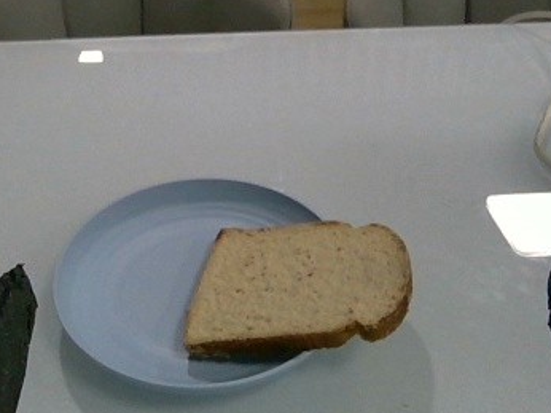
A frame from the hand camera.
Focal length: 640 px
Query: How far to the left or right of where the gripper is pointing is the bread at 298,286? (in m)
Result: Right by 0.04 m.
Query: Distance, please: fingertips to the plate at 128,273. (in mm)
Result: 370 mm.
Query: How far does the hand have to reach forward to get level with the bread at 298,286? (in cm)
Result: 22 cm.
